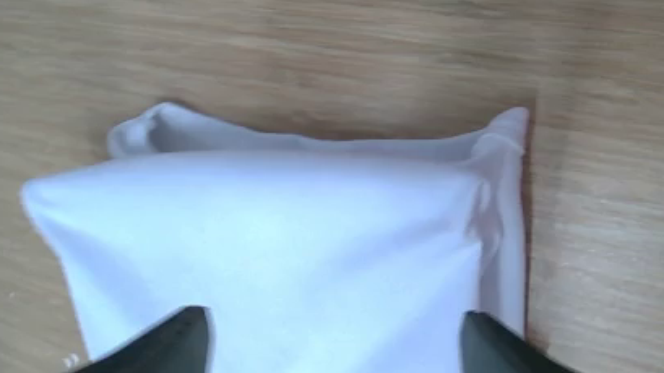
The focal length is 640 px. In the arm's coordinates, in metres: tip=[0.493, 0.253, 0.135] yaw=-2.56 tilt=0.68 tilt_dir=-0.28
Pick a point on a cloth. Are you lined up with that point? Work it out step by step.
Cloth: at (338, 258)
Going straight down, the gripper lands at: (448, 216)
Error right in the picture ~ -0.041 m
Error up in the picture ~ -0.024 m
Picture right, in the arm's axes = (cos(yaw), sin(yaw)) = (cos(-2.56), sin(-2.56)) = (-0.836, -0.549)
Picture up, in the arm's axes = (-sin(yaw), cos(yaw)) = (0.549, -0.836)
Move = error right * picture right + error up * picture up = -0.041 * (-0.836, -0.549) + (-0.024) * (0.549, -0.836) = (0.021, 0.043) m
Target = tip + move = (0.493, 0.253) + (0.021, 0.043) = (0.514, 0.296) m
Distance to move = sqrt(0.021**2 + 0.043**2) = 0.048 m
Lined up (within 0.02 m)? 0.048 >= 0.02, so no
